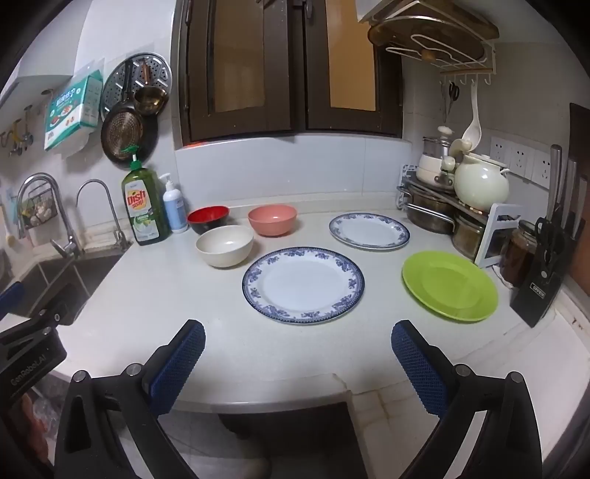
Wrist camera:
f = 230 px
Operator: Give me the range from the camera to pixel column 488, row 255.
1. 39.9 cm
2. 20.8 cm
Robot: 1
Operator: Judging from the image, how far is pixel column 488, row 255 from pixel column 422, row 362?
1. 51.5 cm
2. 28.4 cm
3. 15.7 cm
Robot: 1
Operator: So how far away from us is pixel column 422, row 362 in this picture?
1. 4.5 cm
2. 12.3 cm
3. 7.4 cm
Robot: 3
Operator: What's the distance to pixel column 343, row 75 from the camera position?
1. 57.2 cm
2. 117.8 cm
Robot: 1
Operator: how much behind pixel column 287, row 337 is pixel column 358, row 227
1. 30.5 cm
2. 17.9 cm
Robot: 1
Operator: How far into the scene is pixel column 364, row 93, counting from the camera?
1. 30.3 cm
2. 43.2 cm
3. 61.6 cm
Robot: 3
